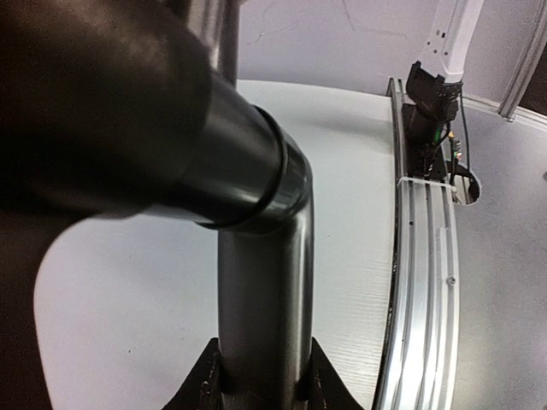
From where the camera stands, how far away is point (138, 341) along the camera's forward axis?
1.075 ft

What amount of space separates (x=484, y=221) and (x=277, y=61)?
1.817 ft

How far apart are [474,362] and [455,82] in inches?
15.49

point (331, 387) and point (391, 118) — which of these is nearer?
point (331, 387)

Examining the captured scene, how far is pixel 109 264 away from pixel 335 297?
13.16 inches

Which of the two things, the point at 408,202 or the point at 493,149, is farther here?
the point at 493,149

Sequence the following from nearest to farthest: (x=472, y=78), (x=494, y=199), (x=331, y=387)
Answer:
(x=331, y=387)
(x=494, y=199)
(x=472, y=78)

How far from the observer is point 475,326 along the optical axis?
28.6cm

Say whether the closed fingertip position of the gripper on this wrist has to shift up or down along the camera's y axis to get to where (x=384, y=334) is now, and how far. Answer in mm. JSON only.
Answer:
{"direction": "down", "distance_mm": 113}

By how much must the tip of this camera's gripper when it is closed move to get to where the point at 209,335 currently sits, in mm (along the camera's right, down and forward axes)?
(-70, 116, 237)

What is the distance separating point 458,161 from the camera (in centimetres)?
43.6

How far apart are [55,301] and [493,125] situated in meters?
0.923

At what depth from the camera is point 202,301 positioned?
358mm

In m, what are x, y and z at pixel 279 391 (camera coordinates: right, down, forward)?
(0.003, 0.050, 0.065)

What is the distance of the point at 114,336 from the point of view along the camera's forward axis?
332 millimetres

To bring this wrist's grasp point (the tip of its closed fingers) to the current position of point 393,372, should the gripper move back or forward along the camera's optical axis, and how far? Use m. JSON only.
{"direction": "forward", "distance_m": 0.181}

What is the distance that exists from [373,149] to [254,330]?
488mm

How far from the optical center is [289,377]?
0.224 feet

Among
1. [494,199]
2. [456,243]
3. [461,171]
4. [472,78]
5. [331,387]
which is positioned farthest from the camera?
[472,78]

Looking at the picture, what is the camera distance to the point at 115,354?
31.7cm

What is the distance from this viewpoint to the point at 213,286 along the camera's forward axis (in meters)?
0.370

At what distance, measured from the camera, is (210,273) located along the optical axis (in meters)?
0.382

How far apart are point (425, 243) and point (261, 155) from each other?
0.395m

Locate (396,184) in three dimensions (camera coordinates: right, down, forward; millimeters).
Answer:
(215, -26, 448)

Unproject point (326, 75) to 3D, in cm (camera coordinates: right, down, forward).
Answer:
(14.4, -29.4, 63.5)

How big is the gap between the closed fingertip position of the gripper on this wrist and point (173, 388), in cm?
28.7
